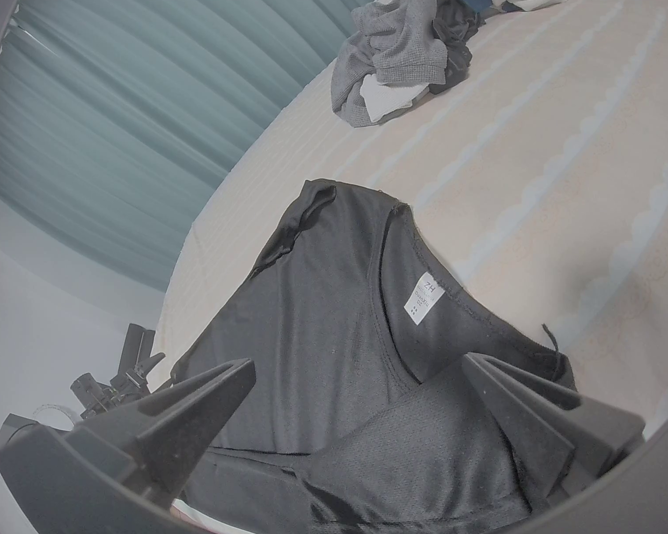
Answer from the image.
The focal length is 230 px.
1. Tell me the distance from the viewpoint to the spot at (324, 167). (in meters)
The spot at (324, 167) sits about 0.36 m away.
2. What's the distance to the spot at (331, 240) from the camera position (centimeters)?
Somewhere near 26 cm.
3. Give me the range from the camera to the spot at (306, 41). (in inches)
It's 37 in away.
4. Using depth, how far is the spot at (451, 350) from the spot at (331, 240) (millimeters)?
I get 173 mm.
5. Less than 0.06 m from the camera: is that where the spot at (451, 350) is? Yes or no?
no
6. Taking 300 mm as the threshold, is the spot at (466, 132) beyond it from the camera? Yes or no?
no
